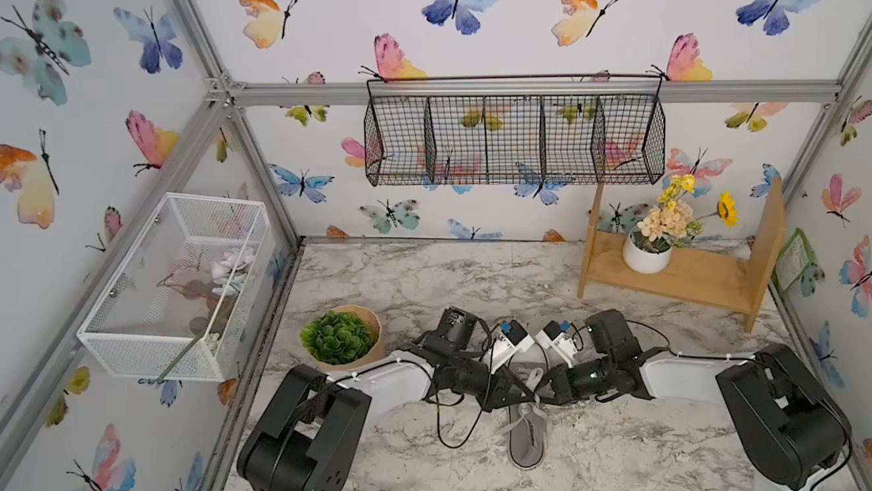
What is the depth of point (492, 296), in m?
1.13
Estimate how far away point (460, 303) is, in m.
1.12
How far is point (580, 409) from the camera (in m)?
0.95
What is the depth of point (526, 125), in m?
0.99
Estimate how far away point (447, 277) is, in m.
1.16
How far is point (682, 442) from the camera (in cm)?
90.9
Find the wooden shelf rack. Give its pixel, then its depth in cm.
(735, 280), 106.2 cm
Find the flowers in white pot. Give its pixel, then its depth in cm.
(670, 223), 92.2 cm
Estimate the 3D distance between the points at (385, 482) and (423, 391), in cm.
29.2
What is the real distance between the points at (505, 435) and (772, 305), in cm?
67.9
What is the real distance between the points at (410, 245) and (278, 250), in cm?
32.4
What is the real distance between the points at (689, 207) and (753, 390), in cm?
54.5
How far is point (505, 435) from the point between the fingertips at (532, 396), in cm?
9.7
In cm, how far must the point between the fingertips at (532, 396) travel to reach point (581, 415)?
13.1
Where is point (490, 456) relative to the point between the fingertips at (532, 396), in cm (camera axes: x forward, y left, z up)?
2.1, 7.5, -11.3
